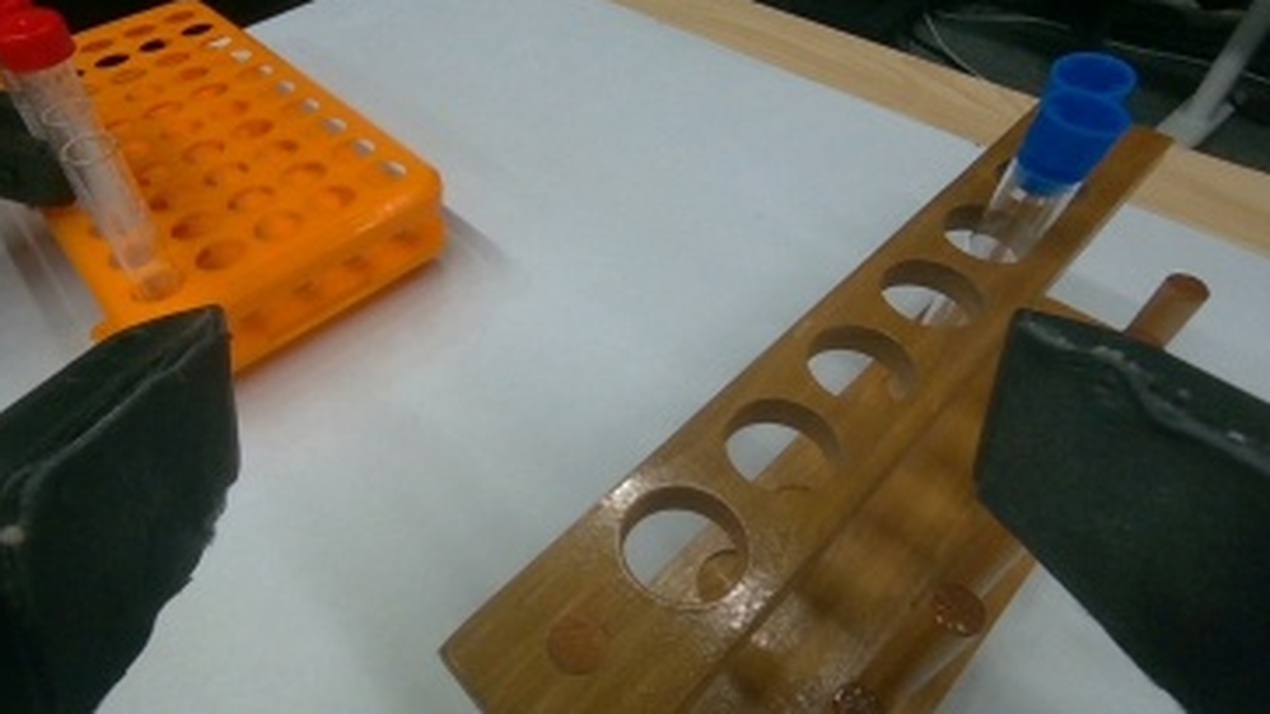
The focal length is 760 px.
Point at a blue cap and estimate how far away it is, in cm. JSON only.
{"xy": [1082, 124], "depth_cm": 16.3}
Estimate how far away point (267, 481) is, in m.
0.253
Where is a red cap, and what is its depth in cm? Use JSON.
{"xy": [29, 43], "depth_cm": 22.0}
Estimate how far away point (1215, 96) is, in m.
1.308
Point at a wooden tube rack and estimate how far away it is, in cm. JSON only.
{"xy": [617, 624], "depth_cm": 12.9}
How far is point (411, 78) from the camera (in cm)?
44.0
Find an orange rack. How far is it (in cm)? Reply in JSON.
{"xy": [295, 201], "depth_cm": 28.2}
